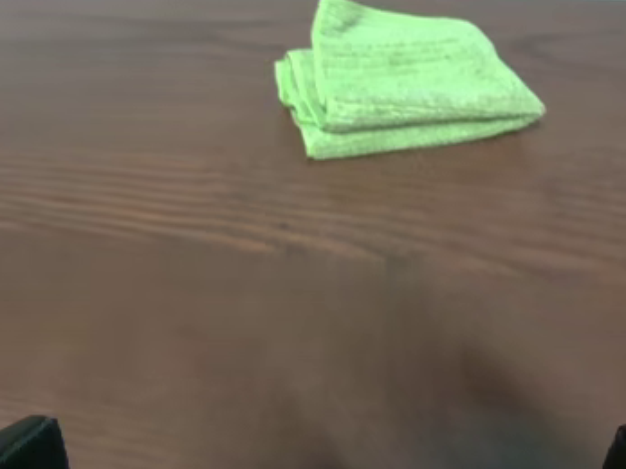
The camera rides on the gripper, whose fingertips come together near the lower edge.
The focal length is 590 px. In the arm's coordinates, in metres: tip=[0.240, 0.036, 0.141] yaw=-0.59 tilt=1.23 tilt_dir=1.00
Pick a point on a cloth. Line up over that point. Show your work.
Cloth: pixel (403, 83)
Going straight down, the gripper lands: below the picture
Gap right in the picture: about 0.044 m
Gap up in the picture: about 0.301 m
Picture right, in the arm's axes = (cos(yaw), sin(yaw)) = (cos(-0.59), sin(-0.59)) = (0.831, -0.556)
Picture up, in the arm's axes = (-sin(yaw), cos(yaw)) = (0.556, 0.831)
Move = gap right * picture right + gap up * picture up = 0.044 * (0.831, -0.556) + 0.301 * (0.556, 0.831) = (0.204, 0.226) m
New position = tip + move = (0.240, 0.036) + (0.204, 0.226) = (0.444, 0.262) m
Distance to move = sqrt(0.204^2 + 0.226^2) = 0.304 m
Already lined up (within 0.02 m)? 0.304 >= 0.02, so no
